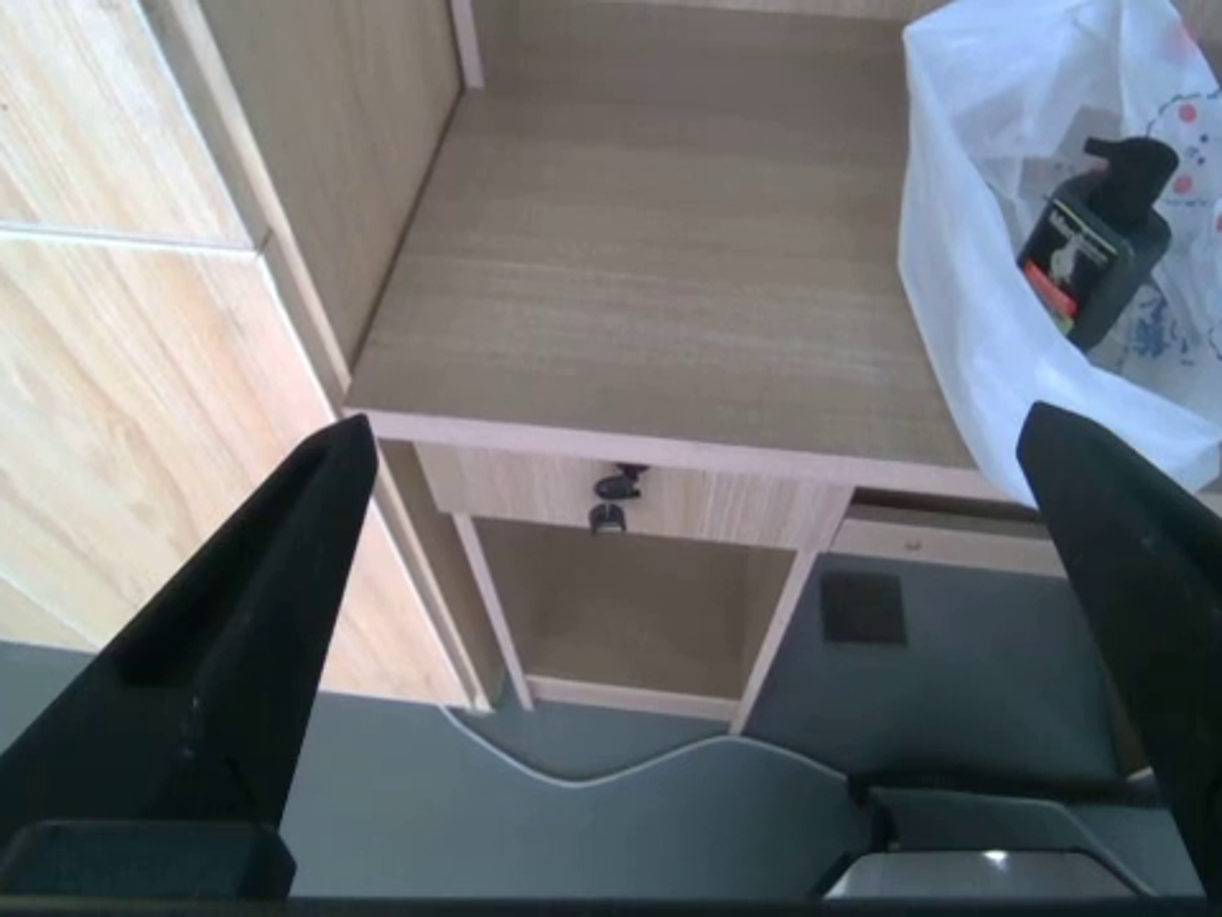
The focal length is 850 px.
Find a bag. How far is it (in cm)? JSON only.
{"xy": [1042, 75], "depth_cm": 58.9}
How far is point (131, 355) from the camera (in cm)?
51.2
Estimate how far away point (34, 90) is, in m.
0.36
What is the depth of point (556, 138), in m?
0.65
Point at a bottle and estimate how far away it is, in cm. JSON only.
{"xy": [1101, 240], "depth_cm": 46.5}
